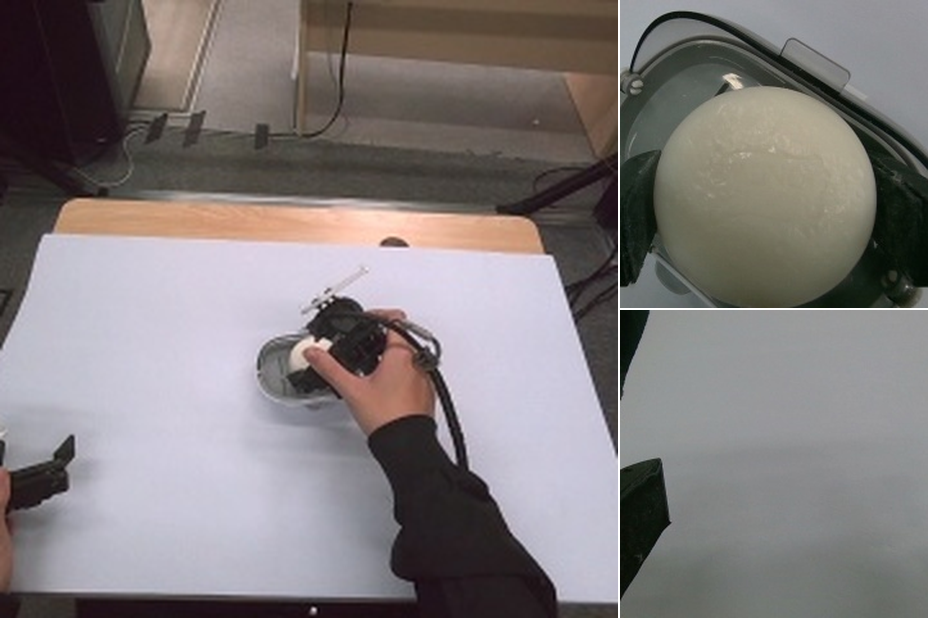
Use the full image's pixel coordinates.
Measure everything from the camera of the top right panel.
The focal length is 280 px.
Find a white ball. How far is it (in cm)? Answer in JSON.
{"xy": [764, 192], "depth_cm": 7.1}
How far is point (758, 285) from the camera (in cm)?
7.1
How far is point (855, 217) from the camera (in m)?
0.073
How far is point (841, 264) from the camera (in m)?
0.073
